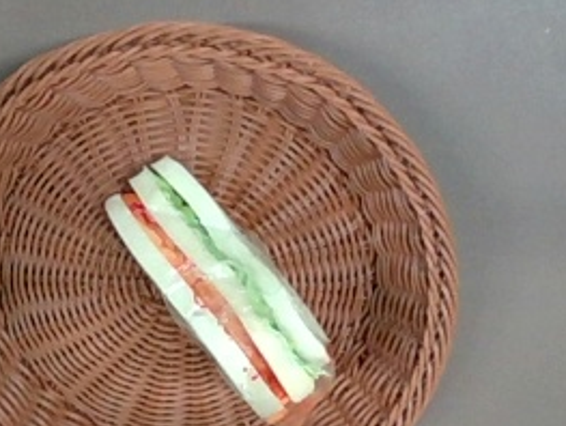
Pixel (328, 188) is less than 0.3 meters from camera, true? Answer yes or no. no
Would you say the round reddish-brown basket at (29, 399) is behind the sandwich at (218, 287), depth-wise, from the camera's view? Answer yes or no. yes
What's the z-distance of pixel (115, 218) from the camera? 440 millimeters, roughly.
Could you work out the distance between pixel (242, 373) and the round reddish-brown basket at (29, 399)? About 167 millimeters apart.
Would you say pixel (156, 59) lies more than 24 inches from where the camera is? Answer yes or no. no
